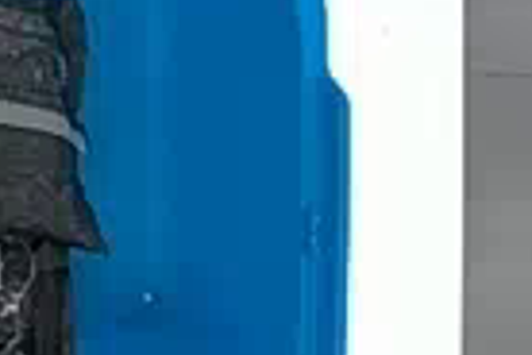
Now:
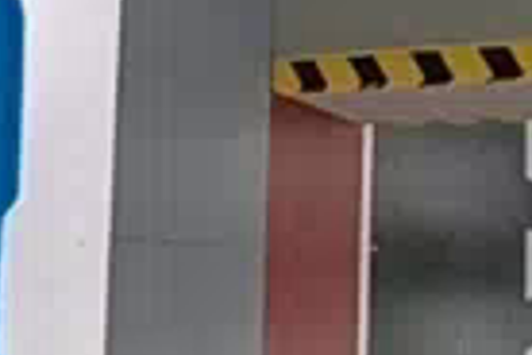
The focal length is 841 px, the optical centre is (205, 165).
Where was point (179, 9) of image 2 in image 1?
out of view
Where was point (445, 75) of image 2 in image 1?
out of view
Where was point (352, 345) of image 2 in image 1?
out of view
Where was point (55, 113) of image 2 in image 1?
out of view
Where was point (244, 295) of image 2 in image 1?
out of view
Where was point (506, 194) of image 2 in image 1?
out of view
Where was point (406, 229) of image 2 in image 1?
out of view
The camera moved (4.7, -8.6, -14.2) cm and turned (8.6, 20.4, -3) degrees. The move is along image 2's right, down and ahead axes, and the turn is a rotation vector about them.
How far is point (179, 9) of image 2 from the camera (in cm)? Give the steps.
Same point in image 1: out of view, so can't triangulate
Depth by eye ≈ 217.4 cm
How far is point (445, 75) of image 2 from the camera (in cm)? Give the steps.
Same point in image 1: out of view, so can't triangulate
Depth by eye ≈ 232.8 cm
